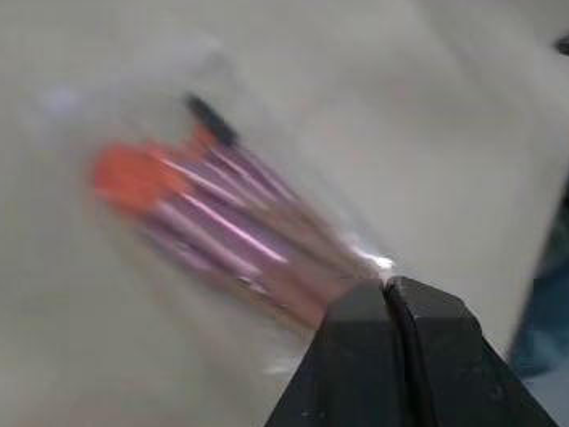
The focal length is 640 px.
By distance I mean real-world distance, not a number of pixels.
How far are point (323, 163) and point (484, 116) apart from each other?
5.33 inches

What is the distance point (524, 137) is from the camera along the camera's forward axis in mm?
376

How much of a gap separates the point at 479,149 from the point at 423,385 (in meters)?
0.301

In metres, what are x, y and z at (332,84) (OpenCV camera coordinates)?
(0.023, -0.062, 0.306)

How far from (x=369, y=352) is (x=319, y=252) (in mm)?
176

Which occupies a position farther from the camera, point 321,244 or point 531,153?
point 531,153

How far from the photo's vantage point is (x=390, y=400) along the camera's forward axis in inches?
2.52

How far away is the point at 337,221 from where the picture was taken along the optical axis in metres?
0.265

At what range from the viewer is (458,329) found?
0.074m

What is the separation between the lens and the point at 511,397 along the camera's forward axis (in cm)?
6.4

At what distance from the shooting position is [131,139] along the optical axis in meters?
0.234

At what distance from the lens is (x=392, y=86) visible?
1.088 ft

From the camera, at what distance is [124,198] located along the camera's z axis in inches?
8.40

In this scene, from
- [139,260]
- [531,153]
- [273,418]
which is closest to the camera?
[273,418]

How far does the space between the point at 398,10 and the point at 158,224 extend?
225mm

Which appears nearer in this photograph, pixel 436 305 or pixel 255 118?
pixel 436 305

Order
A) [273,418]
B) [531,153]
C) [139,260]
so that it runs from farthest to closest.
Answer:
[531,153] → [139,260] → [273,418]

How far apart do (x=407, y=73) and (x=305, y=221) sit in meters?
0.133

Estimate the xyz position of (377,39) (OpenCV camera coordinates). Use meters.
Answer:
(0.051, -0.094, 0.345)

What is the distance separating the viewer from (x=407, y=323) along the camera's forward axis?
0.252 ft

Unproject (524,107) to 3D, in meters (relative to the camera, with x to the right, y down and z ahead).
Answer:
(0.151, -0.067, 0.394)

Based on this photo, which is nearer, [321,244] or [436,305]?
[436,305]

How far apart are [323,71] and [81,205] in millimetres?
143
